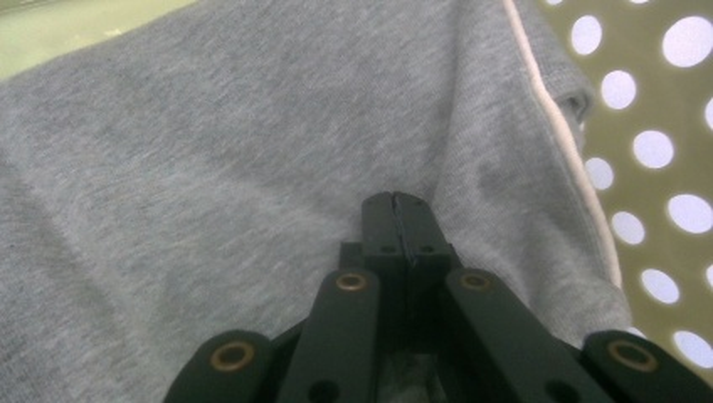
Let me know the depth of the spot at (32, 266). (in cm) Answer in JSON. -> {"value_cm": 9.2}
Tell me how far into the scene the grey cloth at (211, 168) sits, measured from the camera. (in cm) Answer in JSON. -> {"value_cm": 9.6}
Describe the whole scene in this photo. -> A dark gripper with its fingers close together reaches up from the bottom of the view toward a piece of grey fabric with a pale pink trim along one edge. The fabric fills most of the view. On the right is an olive-green surface with white polka dots, and a pale green area shows at the top left.
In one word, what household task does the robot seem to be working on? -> Laundry
Guess how far the spot at (163, 66) is from the lens. (in cm) Answer in JSON. -> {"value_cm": 11.2}
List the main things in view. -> Gripper, grey fabric, polka-dot surface, pale green area
Tell me how far it is between the spot at (242, 217) and the grey cloth at (211, 168). (in cm) Answer in JSON. -> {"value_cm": 1.6}
